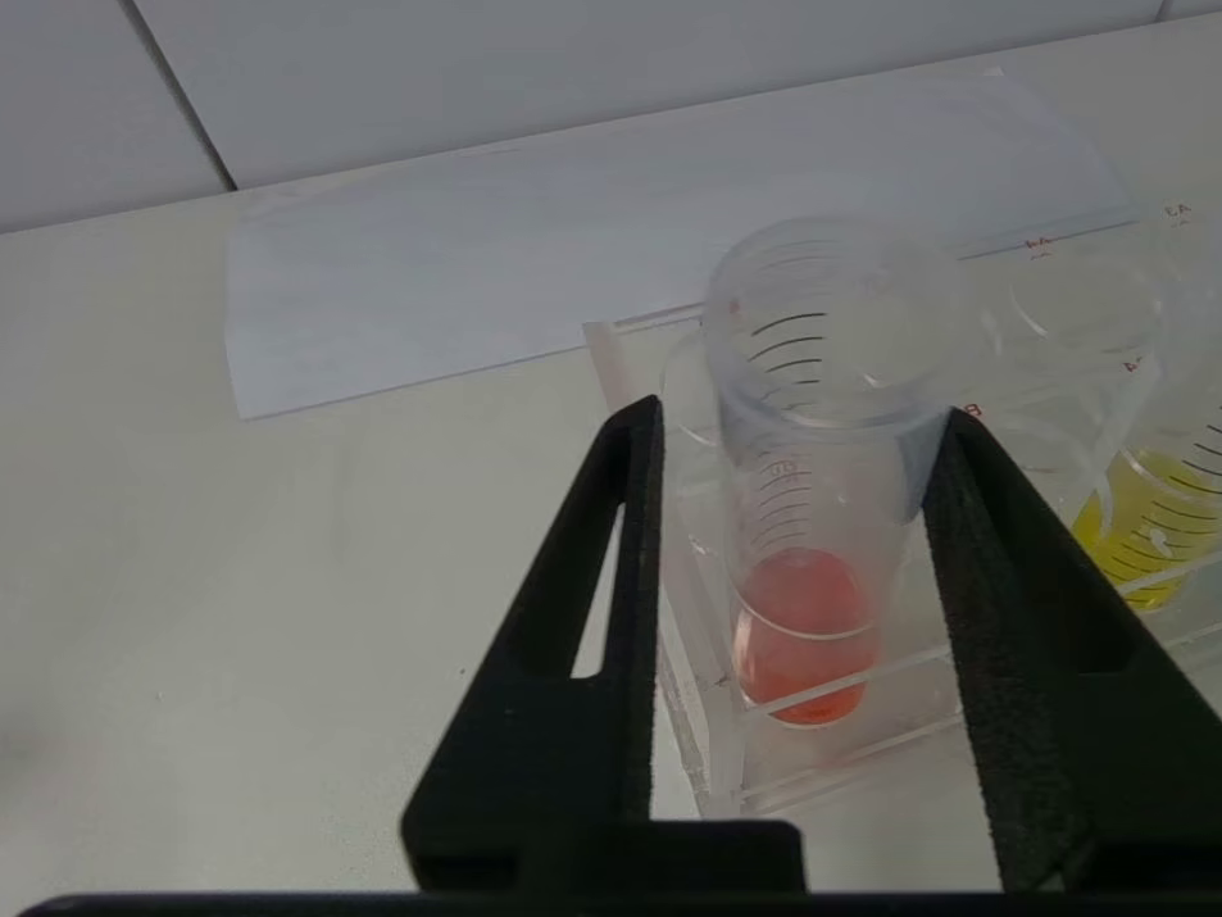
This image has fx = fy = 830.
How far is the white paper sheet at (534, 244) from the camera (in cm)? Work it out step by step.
Actual size ≈ 30.3 cm
Opposite edges: (227, 313), (1064, 126)
Size in the image = sqrt((1064 - 227)^2 + (313 - 126)^2) = 858 px
Depth = focal length * actual size / size in the image = 830 * 30.3 / 858 = 29.3 cm
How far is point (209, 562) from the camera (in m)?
0.212
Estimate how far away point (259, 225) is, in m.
0.272
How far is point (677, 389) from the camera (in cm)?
24.4
